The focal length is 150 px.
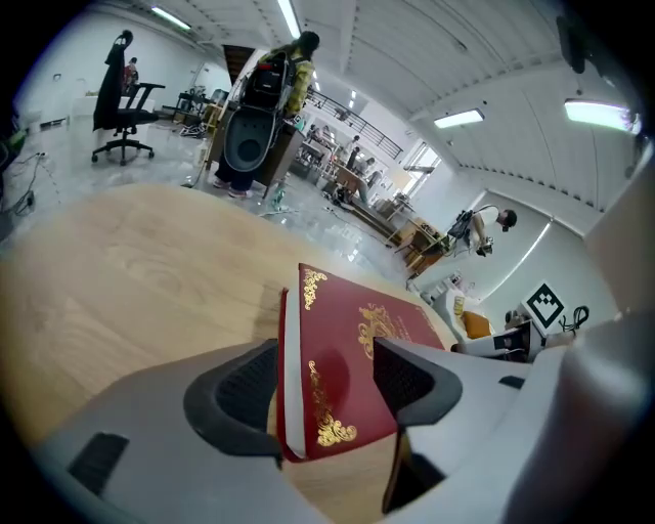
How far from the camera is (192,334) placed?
0.326 feet

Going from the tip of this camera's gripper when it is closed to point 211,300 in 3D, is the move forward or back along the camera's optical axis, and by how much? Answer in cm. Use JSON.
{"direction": "forward", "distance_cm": 2.0}

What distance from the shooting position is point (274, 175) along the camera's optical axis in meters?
1.28

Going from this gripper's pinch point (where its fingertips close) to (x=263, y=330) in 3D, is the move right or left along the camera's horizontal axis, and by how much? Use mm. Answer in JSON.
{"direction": "left", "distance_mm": 72}

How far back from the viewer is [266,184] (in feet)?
4.34

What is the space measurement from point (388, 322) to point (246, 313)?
167mm

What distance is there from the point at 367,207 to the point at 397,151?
1.90 meters

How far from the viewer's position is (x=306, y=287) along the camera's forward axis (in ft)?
0.49

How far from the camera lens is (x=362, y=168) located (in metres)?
3.54

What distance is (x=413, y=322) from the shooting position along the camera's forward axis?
0.711 ft

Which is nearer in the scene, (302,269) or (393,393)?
(393,393)

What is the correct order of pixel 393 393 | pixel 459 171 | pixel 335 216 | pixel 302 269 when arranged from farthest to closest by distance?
pixel 459 171 → pixel 335 216 → pixel 302 269 → pixel 393 393

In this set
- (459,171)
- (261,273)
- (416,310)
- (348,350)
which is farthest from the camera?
(459,171)

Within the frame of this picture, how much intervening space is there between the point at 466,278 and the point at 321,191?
3383 mm

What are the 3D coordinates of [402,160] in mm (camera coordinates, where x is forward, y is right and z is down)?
(3661, 2169, -3054)

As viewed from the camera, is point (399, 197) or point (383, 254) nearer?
point (383, 254)

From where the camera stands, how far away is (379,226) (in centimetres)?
369.5

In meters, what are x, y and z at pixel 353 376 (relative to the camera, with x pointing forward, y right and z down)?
(0.106, 0.021, 0.087)

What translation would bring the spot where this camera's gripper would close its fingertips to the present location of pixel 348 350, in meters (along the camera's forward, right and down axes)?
(0.011, 0.010, 0.018)

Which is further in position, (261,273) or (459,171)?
(459,171)

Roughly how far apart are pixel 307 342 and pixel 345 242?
1.79 metres

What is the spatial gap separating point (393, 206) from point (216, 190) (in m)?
4.31

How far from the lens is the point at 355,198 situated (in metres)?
3.78

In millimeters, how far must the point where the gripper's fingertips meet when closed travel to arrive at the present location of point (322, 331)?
16

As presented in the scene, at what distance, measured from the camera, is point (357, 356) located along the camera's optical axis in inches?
4.81

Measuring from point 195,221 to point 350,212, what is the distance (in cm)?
347.0

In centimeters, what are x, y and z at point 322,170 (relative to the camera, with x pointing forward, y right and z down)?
(348.3, -10.3, -239.6)
